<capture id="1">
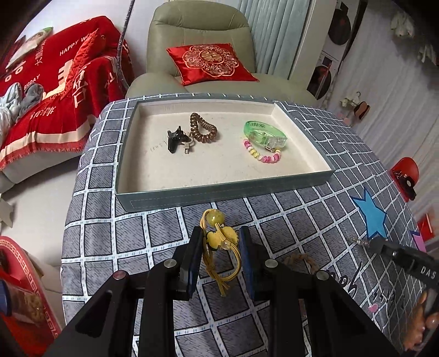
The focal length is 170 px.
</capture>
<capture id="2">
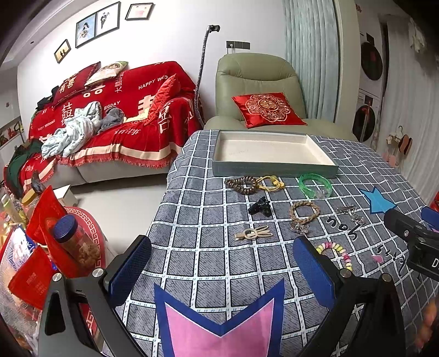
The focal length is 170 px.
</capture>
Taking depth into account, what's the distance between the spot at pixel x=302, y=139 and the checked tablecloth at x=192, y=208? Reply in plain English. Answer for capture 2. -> 42.6 cm or so.
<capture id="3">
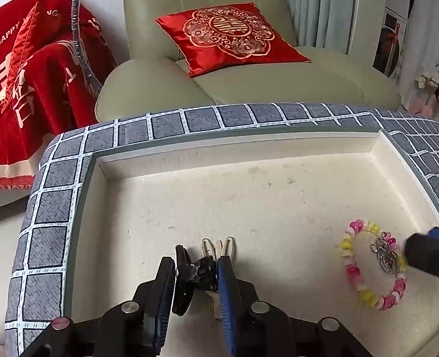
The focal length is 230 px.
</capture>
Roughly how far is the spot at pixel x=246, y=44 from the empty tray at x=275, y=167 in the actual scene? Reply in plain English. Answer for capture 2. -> Somewhere around 181.1 cm.
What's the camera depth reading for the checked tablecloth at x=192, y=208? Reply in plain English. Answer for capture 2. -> Looks like 28.3 cm.
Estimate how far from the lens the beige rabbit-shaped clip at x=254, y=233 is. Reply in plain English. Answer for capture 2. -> 23.2 cm from the camera.
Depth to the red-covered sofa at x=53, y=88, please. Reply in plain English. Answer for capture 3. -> 47.3 cm or so.
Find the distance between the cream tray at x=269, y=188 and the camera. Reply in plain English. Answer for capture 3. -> It's about 18.4 cm away.
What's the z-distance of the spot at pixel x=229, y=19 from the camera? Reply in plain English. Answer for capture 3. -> That's 67.6 cm.
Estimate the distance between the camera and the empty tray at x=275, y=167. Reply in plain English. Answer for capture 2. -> The camera is 33.5 cm from the empty tray at x=275, y=167.
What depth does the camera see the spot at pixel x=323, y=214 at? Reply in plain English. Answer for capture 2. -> Estimated at 25.7 cm.
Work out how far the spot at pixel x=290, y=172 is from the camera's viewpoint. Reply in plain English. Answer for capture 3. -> 19.8 cm or so.
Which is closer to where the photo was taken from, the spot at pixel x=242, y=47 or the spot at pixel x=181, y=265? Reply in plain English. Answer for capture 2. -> The spot at pixel x=181, y=265, it seems.
